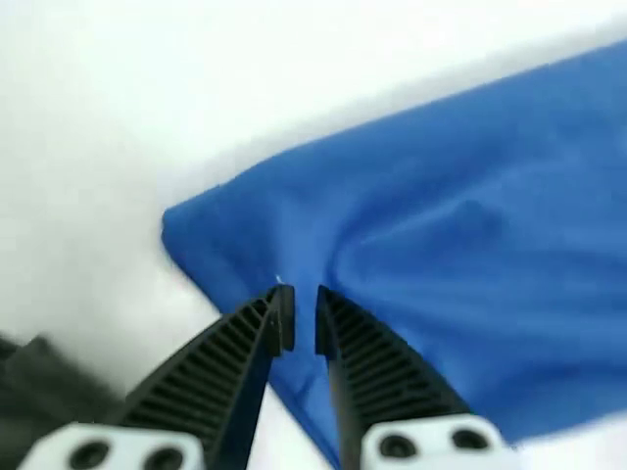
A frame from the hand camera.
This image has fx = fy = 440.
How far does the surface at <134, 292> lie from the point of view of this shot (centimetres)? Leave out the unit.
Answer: 15.5
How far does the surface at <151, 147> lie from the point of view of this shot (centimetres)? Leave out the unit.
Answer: 13.5
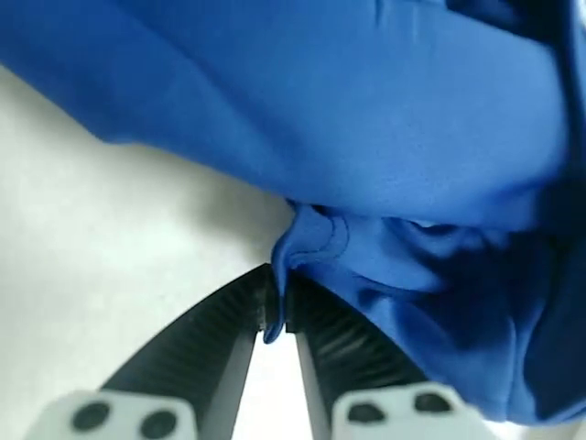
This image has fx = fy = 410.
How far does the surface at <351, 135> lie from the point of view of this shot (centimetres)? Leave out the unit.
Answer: 9.6
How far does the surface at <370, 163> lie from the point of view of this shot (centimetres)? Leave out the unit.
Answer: 9.8
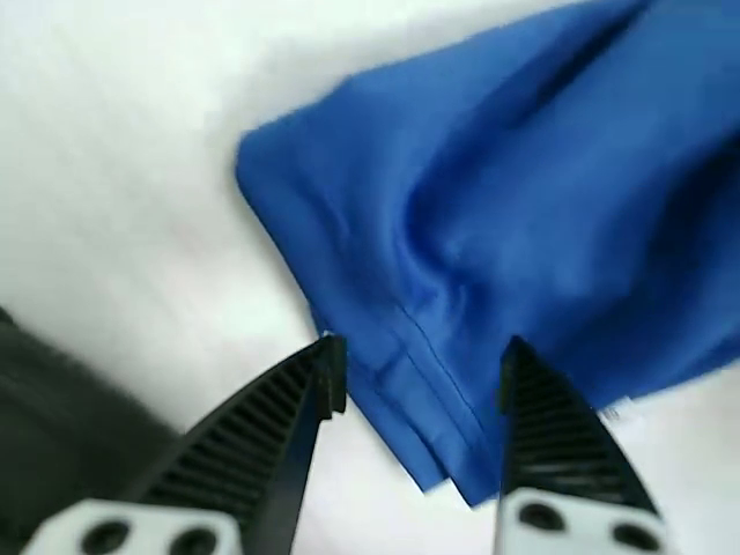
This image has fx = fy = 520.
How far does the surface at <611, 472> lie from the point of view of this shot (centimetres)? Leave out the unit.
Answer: 8.3
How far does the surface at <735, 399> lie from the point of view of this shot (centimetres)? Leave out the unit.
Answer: 19.5
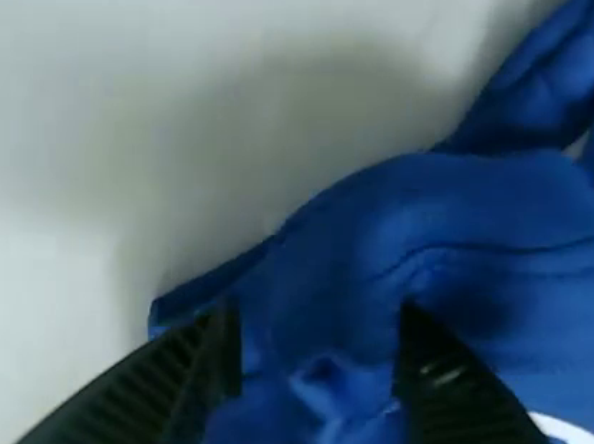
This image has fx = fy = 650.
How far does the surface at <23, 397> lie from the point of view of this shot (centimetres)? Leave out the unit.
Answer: 14.9
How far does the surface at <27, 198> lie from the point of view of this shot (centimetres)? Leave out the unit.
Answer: 13.8
